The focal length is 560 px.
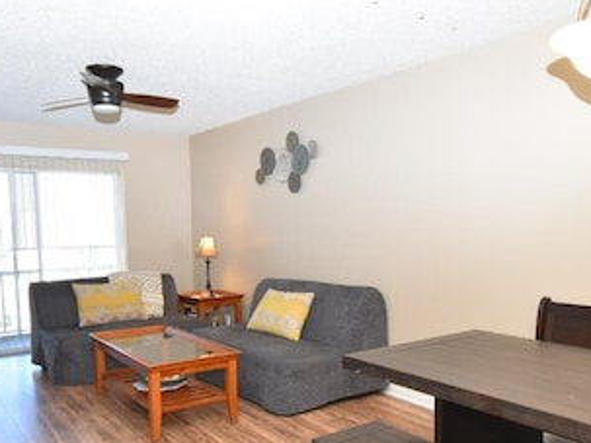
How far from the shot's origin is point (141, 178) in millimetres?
6386

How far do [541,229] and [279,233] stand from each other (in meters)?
2.49

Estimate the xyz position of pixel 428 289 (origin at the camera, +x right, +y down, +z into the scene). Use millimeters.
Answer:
(901, 486, 3887)

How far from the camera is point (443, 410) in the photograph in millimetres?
2544

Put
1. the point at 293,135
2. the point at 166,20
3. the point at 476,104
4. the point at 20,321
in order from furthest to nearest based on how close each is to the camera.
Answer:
the point at 20,321
the point at 293,135
the point at 476,104
the point at 166,20

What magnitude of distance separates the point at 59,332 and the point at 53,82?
203 centimetres

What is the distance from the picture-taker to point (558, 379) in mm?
2036

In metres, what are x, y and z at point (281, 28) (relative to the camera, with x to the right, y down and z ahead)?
(-0.09, -1.03, 3.18)

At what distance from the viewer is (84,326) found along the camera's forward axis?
4.75m

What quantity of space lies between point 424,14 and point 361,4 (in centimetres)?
38

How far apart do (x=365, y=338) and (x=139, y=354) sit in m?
1.62

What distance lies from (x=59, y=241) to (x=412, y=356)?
4787mm

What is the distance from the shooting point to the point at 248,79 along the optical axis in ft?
13.6

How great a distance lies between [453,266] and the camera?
3.74m

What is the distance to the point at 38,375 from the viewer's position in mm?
4665

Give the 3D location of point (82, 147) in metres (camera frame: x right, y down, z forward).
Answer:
(-2.29, -0.77, 5.94)

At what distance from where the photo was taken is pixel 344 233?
4551 millimetres

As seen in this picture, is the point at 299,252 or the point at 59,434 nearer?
the point at 59,434

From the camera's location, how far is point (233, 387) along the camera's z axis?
356 cm

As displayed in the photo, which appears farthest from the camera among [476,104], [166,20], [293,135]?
[293,135]

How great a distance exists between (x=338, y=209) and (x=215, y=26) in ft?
6.36

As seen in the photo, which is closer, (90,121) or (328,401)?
(328,401)

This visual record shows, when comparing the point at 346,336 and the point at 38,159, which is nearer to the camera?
the point at 346,336
